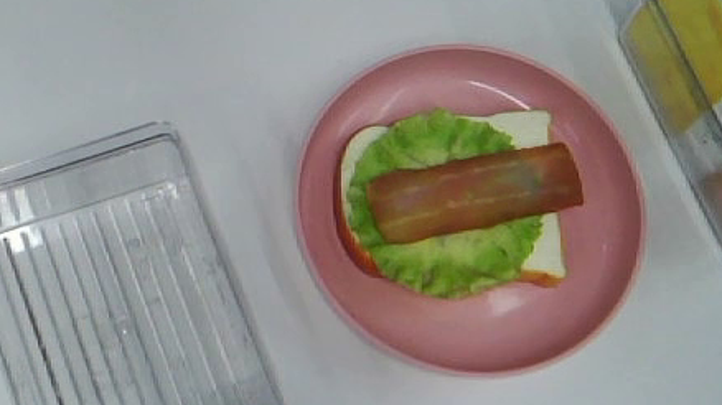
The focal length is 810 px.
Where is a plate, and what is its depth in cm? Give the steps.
Position in the image: (511, 328)
Edges: (299, 210), (643, 210)
Size in pixels = 643 − 299 = 344 px
Physical size ≈ 20.2 cm
Distance = focal length × physical size / size in pixels = 810 × 20.2 / 344 = 47.6 cm
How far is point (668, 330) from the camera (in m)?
0.500
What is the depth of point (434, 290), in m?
0.469
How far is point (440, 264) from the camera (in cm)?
47.5
